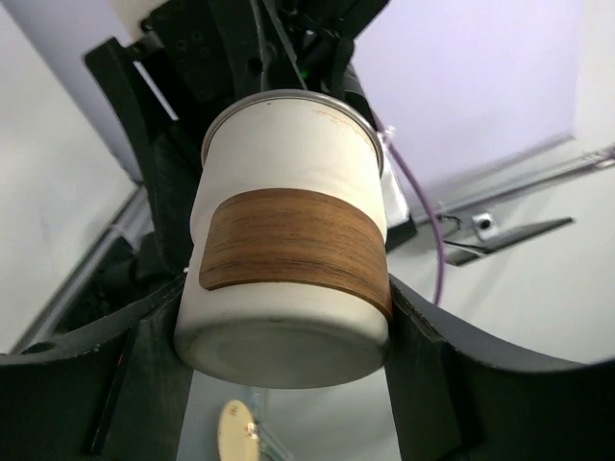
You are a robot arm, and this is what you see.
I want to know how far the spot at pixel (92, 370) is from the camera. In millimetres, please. 72 mm
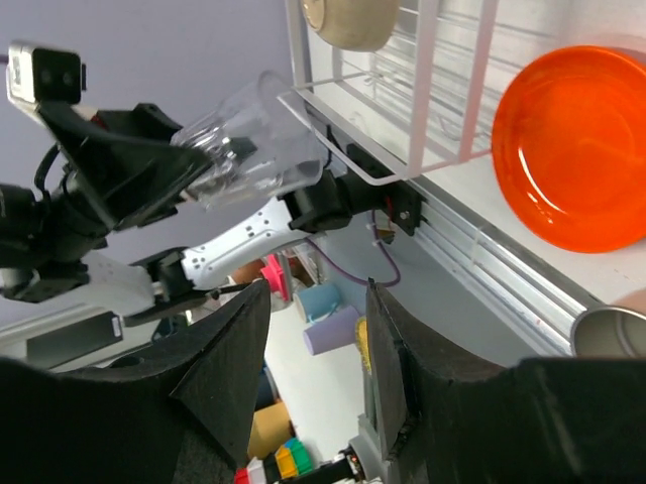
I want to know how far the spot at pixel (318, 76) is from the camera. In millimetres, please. 712 mm
